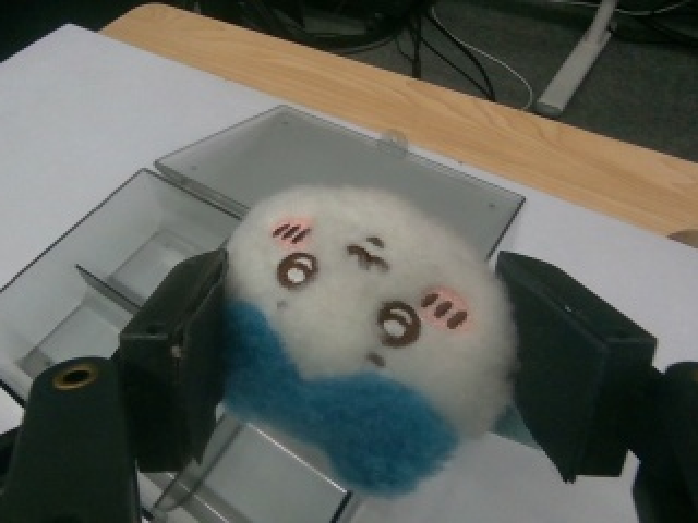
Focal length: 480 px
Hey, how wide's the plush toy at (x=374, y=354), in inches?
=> 2.1 in
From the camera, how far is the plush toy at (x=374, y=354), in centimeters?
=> 7.0 cm
